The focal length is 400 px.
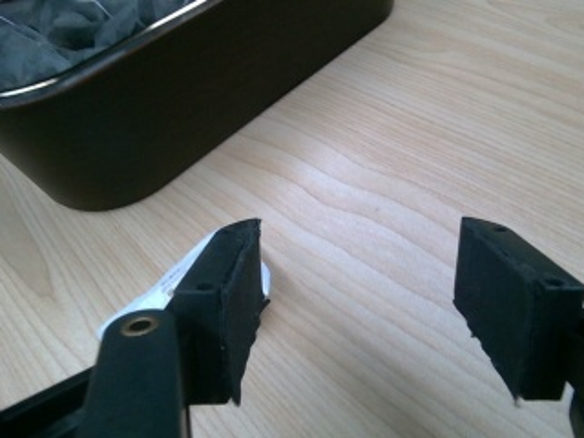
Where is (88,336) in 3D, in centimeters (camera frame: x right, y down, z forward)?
(-7.9, 4.6, 16.2)

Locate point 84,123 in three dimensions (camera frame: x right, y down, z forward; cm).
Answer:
(-7.9, -3.7, 15.8)

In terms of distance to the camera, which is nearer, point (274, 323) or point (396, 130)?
point (274, 323)

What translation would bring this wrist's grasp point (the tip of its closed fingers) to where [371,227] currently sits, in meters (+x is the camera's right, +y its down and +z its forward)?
(0.015, -0.003, 0.055)

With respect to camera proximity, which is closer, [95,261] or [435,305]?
[435,305]

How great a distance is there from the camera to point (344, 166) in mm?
188

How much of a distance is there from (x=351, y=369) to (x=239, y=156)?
0.118m

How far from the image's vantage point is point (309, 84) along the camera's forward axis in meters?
0.227

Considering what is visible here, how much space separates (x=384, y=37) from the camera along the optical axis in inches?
9.55

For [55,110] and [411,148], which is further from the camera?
[411,148]

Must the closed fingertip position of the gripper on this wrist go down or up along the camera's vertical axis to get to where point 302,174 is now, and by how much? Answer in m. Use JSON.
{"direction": "up", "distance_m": 0.028}

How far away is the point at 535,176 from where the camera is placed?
6.54 inches

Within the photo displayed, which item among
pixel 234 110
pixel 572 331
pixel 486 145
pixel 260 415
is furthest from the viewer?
pixel 234 110

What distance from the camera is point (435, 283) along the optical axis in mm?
148

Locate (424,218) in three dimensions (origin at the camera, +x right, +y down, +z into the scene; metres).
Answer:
(0.056, 0.000, 0.165)

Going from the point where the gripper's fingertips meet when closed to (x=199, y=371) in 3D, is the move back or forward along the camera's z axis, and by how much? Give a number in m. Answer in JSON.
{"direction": "back", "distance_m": 0.040}

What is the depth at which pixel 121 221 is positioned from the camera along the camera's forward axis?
0.632 feet

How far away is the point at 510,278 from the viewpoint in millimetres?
72

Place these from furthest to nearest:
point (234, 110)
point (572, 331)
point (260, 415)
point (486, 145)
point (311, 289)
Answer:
point (234, 110)
point (486, 145)
point (311, 289)
point (260, 415)
point (572, 331)

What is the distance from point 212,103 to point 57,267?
10.1cm

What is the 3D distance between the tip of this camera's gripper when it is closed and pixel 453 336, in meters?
0.057

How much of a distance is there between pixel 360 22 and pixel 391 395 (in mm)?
205

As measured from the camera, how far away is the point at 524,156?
0.173 metres

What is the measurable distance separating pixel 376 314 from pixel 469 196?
2.69 inches

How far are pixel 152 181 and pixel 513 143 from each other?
172 mm

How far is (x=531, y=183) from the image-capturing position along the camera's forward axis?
16.5 centimetres

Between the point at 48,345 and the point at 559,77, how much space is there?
27.0 cm
